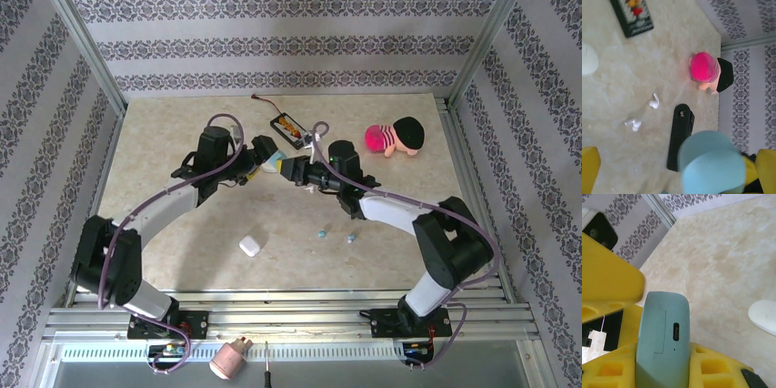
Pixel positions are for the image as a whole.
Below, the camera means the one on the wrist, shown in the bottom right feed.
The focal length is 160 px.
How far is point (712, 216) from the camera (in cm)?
51.7
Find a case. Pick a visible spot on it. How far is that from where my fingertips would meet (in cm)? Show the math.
Where the fingertips would meet: pixel (657, 352), depth ≈ 9.3 cm
Case: pixel (662, 331), depth ≈ 7.8 cm
Ahead = object depth - fingertip depth = 7.8 - 9.3 = -1.5 cm
Right of the fingertips ≈ 0.3 cm
Down from the fingertips ≈ -1.6 cm
Straight-line distance = √(ahead² + right² + down²) = √((-1.5)² + 0.3² + (-1.6)²) = 2.2 cm
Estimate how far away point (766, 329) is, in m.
0.217
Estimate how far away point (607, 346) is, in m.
0.161
